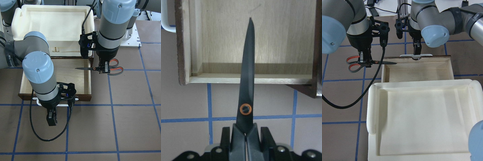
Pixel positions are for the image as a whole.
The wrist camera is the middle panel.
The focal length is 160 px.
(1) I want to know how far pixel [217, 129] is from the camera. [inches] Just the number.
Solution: 17.0
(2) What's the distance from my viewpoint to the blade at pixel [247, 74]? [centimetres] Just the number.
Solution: 14.1
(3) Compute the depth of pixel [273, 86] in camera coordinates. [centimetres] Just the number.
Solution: 43.0
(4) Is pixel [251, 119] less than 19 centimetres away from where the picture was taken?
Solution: Yep
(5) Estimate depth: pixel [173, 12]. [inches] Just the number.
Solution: 14.3
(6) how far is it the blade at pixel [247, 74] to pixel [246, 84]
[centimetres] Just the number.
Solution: 0.9
